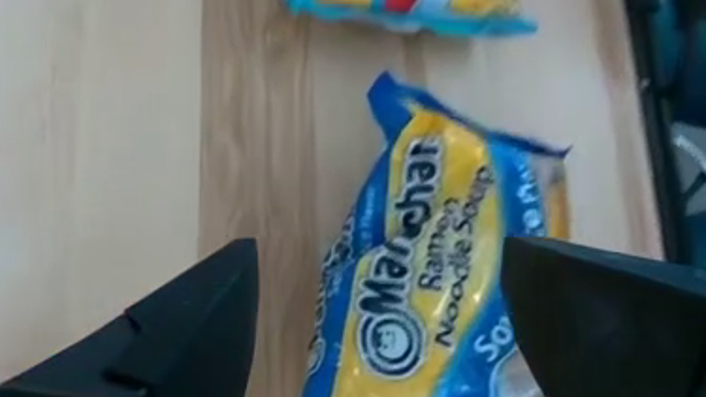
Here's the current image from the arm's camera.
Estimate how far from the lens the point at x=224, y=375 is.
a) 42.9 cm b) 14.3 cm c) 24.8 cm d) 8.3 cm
d) 8.3 cm

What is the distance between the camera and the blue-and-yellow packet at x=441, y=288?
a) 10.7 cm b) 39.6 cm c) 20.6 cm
c) 20.6 cm

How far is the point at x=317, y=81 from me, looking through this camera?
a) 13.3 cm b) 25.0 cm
b) 25.0 cm

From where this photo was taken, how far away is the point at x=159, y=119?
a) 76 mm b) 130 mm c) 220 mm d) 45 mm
c) 220 mm

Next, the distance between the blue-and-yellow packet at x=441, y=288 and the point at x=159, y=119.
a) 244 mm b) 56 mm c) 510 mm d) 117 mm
d) 117 mm

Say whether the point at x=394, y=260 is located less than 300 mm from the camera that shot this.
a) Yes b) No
a) Yes

